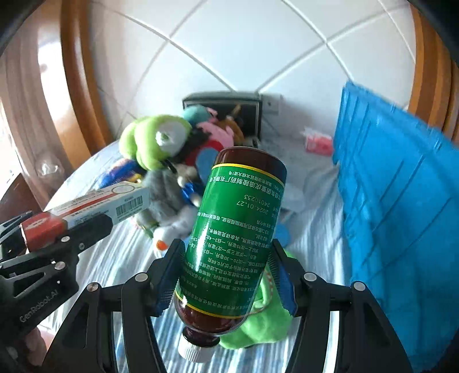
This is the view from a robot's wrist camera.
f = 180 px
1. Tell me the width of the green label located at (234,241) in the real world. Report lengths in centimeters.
4.8 cm
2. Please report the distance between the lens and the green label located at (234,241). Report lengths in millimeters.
93 mm
